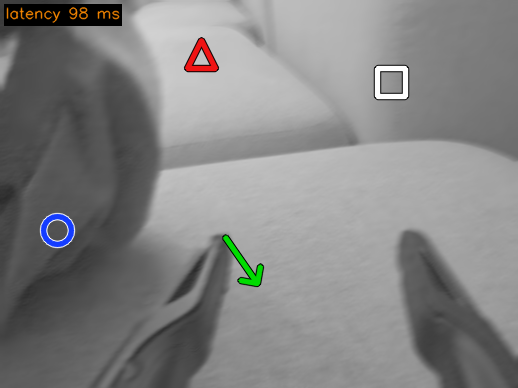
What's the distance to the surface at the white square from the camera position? approximately 58.7 centimetres
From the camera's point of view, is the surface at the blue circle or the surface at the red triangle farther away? the surface at the red triangle
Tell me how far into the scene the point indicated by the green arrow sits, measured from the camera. approximately 26.5 centimetres
